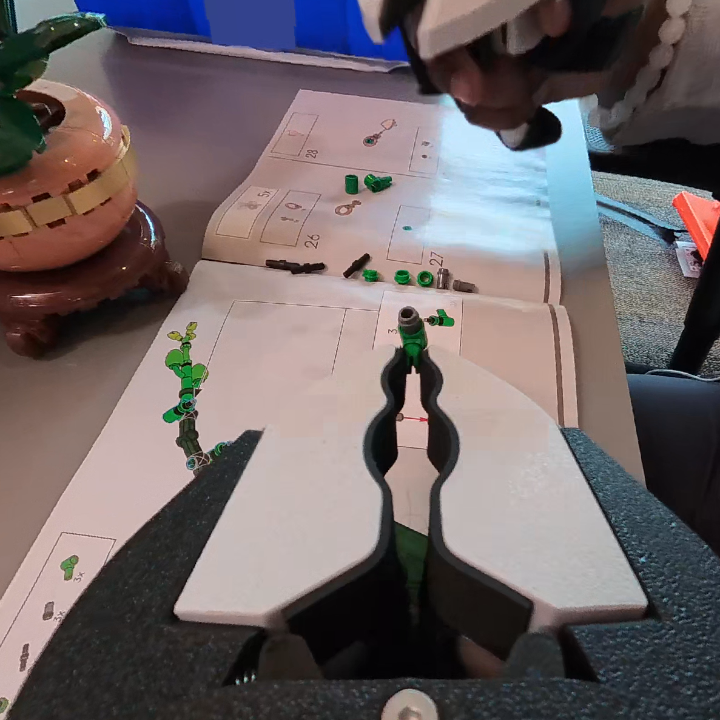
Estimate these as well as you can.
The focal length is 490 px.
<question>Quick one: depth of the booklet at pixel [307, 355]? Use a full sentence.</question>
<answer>In this image, the depth of the booklet at pixel [307, 355] is roughly 21.2 cm.</answer>
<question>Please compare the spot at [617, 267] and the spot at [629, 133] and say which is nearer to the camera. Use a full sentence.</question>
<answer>Depth-wise, of the spot at [617, 267] and the spot at [629, 133], the nearer is the spot at [629, 133].</answer>
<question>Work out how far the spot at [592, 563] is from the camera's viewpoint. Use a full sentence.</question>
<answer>Seen from the camera, the spot at [592, 563] lies at a depth of 6.5 cm.</answer>
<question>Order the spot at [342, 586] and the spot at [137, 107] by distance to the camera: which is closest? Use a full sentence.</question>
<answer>In this photo, of the spot at [342, 586] and the spot at [137, 107], the one closer to the camera is the spot at [342, 586].</answer>
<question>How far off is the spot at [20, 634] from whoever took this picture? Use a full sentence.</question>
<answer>The estimated depth of the spot at [20, 634] from the camera is 14.8 cm.</answer>
